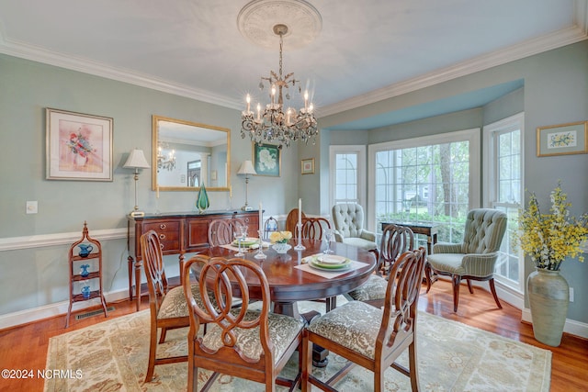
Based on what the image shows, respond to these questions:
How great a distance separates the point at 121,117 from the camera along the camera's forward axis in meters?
3.12

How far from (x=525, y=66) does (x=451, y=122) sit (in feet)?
4.07

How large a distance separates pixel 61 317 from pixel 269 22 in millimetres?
3420

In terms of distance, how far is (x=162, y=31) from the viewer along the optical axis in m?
2.30

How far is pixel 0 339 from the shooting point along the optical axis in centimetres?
233

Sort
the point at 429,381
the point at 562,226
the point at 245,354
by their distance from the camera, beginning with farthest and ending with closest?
the point at 562,226 → the point at 429,381 → the point at 245,354

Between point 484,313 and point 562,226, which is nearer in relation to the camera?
point 562,226

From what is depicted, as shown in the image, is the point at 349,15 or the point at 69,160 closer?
the point at 349,15

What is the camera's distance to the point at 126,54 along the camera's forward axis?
8.88 ft

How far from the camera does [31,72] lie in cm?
262

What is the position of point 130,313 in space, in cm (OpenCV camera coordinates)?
(-168, 121, 279)

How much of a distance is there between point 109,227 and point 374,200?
384cm

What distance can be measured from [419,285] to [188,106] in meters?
3.44

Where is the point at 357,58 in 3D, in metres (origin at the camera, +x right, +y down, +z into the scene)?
(0.65, -1.41, 2.78)

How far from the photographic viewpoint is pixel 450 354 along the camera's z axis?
6.88ft

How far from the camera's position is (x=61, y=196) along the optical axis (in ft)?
9.09

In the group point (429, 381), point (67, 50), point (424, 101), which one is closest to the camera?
point (429, 381)

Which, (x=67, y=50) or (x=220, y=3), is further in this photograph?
(x=67, y=50)

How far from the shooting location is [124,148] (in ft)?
10.3

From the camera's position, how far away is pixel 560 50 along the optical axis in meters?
2.41

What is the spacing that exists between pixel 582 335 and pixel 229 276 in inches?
120

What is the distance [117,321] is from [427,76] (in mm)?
4238

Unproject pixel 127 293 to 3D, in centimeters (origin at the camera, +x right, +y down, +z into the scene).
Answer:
(-196, 114, 318)
